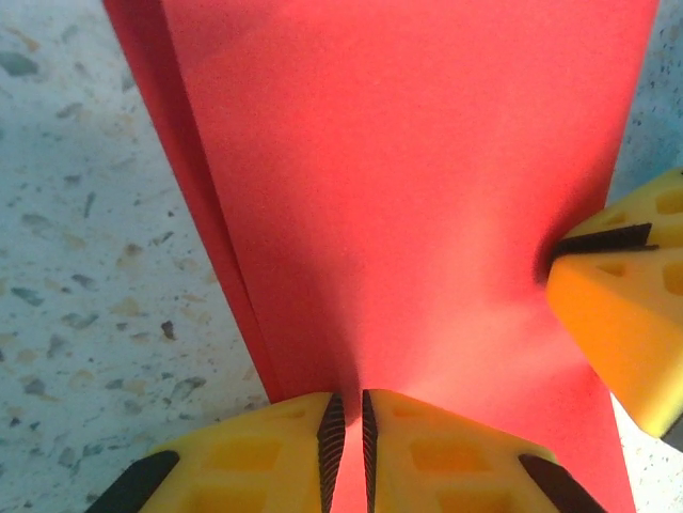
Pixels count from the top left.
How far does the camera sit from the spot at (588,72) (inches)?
Approx. 3.9 inches

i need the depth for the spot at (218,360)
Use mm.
Approx. 76 millimetres

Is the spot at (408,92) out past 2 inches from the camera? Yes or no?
Yes

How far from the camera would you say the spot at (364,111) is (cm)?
Approx. 7.5 centimetres

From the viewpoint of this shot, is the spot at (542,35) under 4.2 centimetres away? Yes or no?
No

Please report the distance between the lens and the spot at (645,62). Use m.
Approx. 0.109 metres

